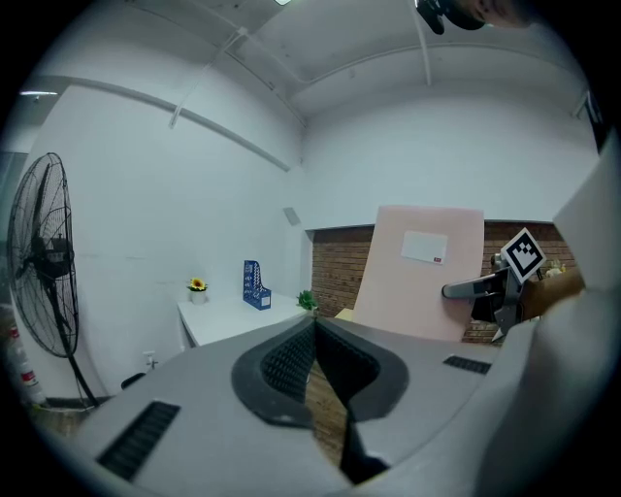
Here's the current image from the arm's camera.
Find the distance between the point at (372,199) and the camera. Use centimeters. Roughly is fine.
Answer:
125
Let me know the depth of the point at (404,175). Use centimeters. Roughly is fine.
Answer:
111
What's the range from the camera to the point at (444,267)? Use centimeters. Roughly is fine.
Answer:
22
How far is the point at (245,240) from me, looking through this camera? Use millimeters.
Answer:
1175
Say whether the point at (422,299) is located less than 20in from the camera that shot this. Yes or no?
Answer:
yes
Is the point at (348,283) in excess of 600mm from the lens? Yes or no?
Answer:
yes
